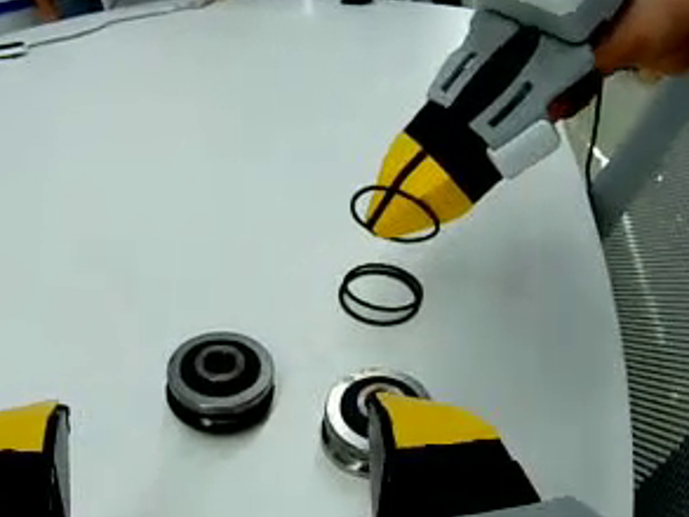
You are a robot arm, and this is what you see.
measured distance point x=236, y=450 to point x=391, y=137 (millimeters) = 336
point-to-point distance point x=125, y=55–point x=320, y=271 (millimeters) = 616
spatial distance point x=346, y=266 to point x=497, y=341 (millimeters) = 95
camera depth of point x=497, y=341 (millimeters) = 243
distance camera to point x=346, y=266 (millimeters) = 284
